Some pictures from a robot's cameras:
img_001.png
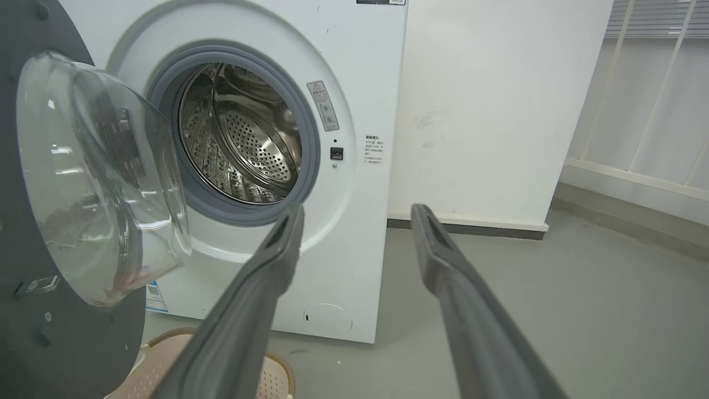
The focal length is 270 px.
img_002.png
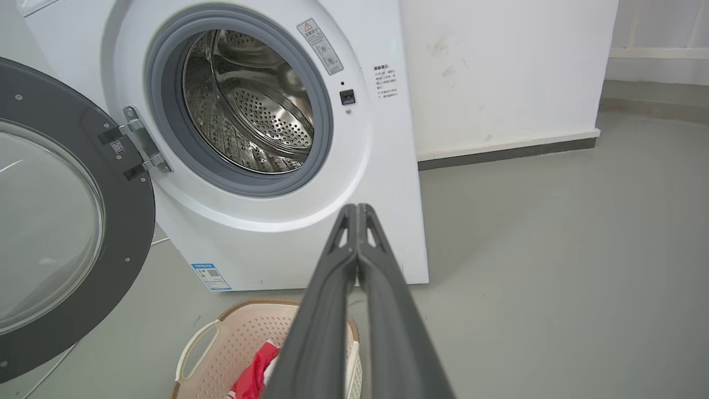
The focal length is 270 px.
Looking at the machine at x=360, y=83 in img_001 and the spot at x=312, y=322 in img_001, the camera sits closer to the machine at x=360, y=83 in img_001.
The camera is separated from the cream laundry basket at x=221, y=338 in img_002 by 0.538 m.
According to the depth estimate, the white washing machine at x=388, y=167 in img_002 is 0.483 m from the camera.
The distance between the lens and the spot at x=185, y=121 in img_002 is 0.555 m.
